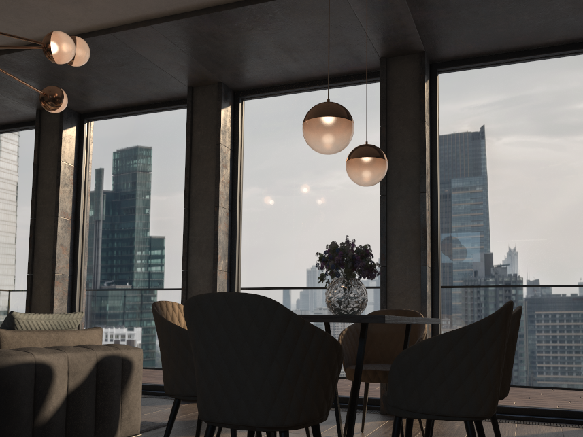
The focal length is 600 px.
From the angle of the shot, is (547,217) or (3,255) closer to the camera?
(547,217)

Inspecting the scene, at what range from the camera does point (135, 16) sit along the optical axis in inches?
187

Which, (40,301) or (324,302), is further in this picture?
(40,301)

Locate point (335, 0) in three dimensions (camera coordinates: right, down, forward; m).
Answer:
(0.31, -1.54, 4.38)

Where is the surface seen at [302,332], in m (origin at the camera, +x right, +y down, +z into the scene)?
(0.04, 0.37, 1.94)

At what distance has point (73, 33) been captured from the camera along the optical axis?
16.5ft

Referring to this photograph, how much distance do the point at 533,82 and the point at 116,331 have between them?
460 centimetres

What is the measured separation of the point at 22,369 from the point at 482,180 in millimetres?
3848

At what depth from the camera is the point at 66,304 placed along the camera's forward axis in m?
6.34

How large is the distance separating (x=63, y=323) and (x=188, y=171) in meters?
2.70

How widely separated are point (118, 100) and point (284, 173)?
2.01 m

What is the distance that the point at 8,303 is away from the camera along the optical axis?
22.3 feet

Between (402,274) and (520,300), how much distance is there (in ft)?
3.15

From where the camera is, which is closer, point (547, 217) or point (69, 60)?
point (69, 60)

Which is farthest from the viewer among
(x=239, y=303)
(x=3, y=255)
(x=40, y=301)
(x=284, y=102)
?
(x=3, y=255)

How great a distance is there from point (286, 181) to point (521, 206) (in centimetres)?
211

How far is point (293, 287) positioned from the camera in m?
5.55

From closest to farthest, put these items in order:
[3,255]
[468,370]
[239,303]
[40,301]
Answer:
[239,303] → [468,370] → [40,301] → [3,255]

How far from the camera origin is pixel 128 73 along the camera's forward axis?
569cm

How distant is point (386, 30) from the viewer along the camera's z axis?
4812 mm

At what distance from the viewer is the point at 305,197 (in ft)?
18.5

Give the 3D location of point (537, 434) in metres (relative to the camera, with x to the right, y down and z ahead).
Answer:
(1.67, 1.46, 3.97)

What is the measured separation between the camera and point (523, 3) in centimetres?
439
